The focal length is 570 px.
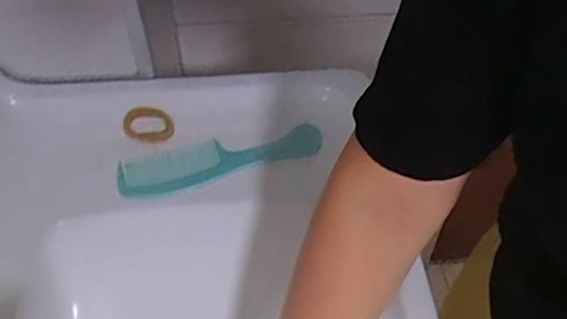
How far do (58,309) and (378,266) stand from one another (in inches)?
12.38

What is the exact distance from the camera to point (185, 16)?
2.848 ft

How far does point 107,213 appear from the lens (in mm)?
572

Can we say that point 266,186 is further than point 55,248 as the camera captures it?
Yes

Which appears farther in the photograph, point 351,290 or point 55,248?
point 55,248

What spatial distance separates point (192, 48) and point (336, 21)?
234 millimetres

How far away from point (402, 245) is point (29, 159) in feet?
1.279

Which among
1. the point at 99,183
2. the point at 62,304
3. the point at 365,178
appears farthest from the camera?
the point at 99,183

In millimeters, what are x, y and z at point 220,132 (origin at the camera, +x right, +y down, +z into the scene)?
(-69, -29, 620)

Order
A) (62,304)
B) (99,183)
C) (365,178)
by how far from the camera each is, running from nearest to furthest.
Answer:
(365,178)
(62,304)
(99,183)

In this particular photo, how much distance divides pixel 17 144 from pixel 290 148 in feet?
0.924

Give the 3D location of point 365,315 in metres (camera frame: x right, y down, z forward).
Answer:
(0.060, 0.114, 0.417)

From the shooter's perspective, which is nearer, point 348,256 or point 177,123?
point 348,256

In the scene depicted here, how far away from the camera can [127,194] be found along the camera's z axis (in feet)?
1.916

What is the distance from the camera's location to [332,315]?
405 millimetres

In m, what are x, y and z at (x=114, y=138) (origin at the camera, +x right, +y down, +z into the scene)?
(-0.184, -0.023, 0.619)

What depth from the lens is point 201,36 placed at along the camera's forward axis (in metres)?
0.903

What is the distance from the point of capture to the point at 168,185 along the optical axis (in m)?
0.594

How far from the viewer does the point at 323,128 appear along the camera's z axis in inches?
24.30

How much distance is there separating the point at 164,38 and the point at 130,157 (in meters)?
0.321

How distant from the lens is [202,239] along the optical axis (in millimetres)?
597

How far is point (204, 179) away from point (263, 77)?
0.449 feet

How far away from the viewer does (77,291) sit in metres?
0.543
